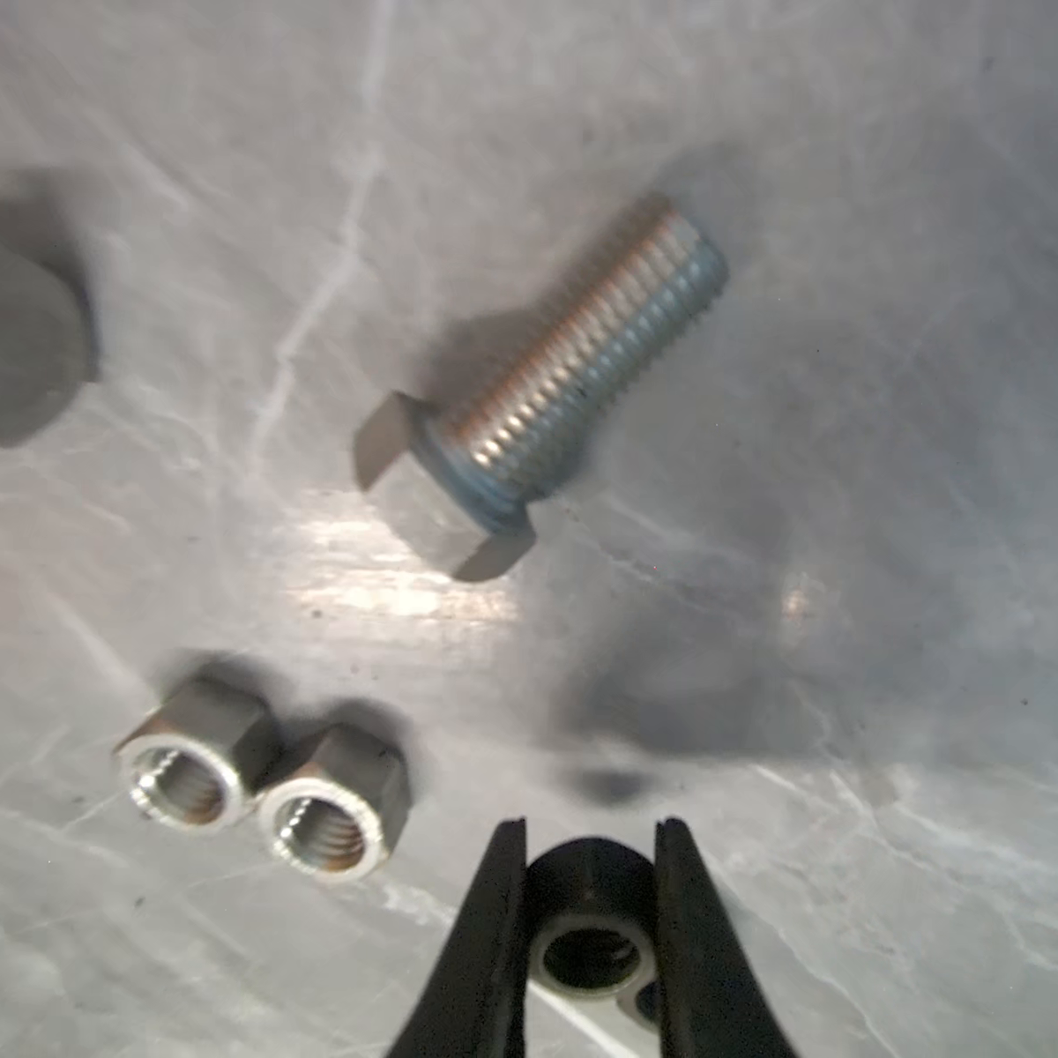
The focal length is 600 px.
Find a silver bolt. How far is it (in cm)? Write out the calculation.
Position in the image: (455, 468)
Opposite edges: (397, 533), (699, 231)
Size in the image = sqrt((699 - 397)**2 + (533 - 231)**2) = 427 px
True size ~ 4.8 cm
Depth = focal length * true size / size in the image = 600 * 4.8 / 427 = 6.7 cm
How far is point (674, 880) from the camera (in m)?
0.078
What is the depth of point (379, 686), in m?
0.110
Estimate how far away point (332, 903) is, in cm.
13.1
